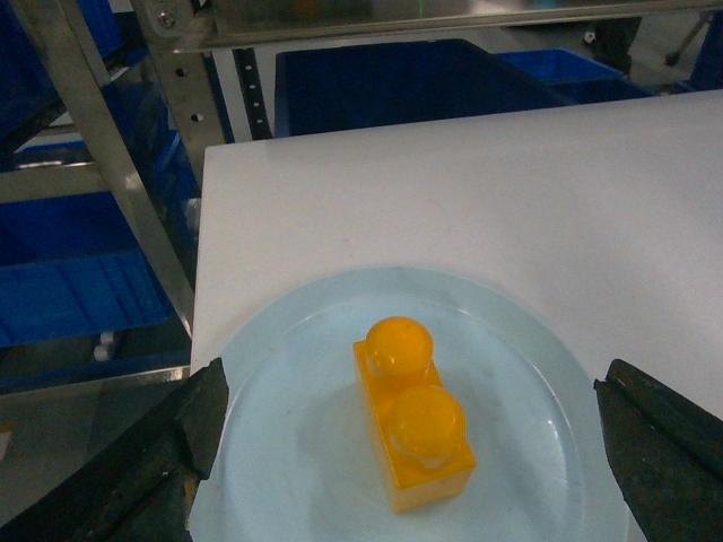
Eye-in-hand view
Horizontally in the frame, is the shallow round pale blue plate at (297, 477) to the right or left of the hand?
left
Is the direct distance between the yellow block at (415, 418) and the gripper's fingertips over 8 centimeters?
no
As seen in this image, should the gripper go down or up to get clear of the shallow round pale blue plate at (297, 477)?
up
